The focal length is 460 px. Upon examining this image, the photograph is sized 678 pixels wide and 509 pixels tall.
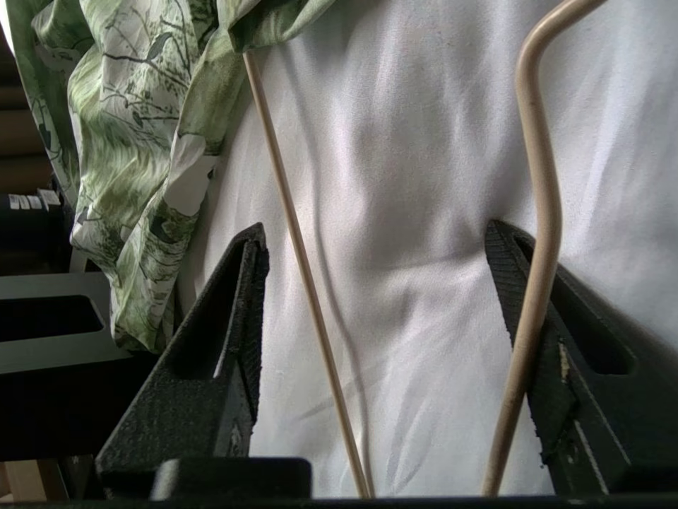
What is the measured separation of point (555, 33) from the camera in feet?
0.261

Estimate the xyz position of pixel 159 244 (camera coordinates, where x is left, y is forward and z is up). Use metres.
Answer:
(0.098, 0.251, 0.005)

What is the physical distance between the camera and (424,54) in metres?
0.111

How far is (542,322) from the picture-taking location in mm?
81

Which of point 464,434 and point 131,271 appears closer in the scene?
point 464,434

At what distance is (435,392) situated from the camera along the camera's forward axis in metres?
0.131

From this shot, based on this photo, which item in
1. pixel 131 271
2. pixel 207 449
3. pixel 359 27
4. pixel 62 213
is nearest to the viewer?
pixel 207 449

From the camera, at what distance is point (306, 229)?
168 millimetres

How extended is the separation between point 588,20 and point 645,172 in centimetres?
2.9

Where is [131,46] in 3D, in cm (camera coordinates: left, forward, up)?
(10.7, 23.6, 10.7)

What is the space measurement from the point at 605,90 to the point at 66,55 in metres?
0.392

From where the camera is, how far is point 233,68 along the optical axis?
0.572 ft

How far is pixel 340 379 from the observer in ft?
0.551

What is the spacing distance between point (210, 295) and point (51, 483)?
0.628 m

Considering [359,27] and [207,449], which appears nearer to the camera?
[207,449]

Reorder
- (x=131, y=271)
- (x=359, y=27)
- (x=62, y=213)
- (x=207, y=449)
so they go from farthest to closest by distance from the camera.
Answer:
(x=62, y=213), (x=131, y=271), (x=359, y=27), (x=207, y=449)

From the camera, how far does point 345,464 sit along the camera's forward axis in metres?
0.179

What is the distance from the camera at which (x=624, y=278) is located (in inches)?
3.32

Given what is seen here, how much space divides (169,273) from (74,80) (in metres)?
0.158

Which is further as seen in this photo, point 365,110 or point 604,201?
point 365,110

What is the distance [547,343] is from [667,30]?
0.179 ft

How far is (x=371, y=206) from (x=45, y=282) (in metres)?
0.455

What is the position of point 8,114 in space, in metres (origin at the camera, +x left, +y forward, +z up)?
(0.838, 1.155, 0.354)
